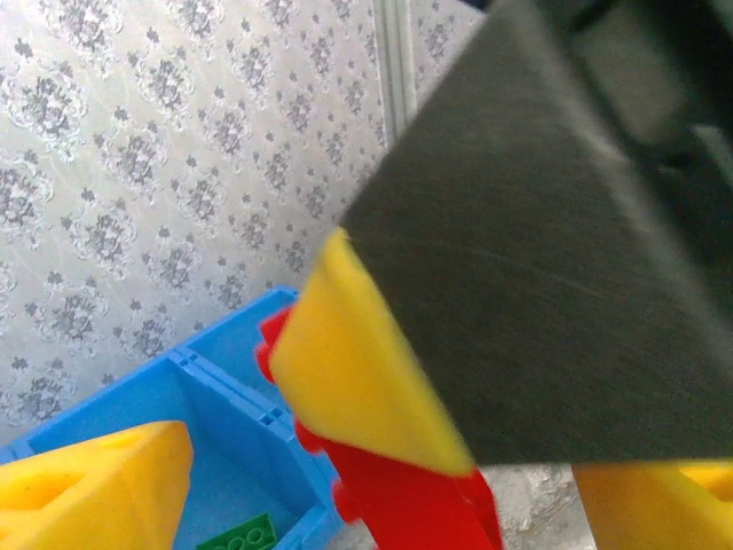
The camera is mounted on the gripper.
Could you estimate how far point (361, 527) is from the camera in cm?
roughly 39.6 cm
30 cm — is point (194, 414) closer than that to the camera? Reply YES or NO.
NO
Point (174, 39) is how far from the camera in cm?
roughly 47.1 cm
